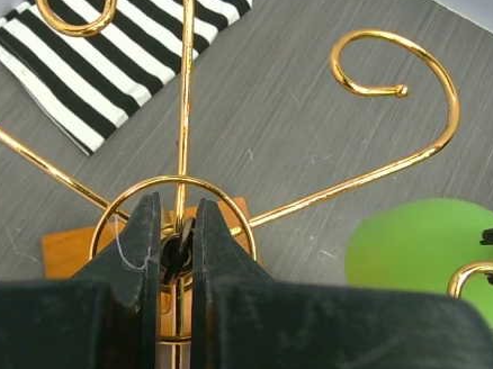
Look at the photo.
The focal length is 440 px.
[INFO] the striped cloth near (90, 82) depth estimate: 50.7 cm
[INFO] TCP lateral offset to the striped cloth: 10.5 cm to the left
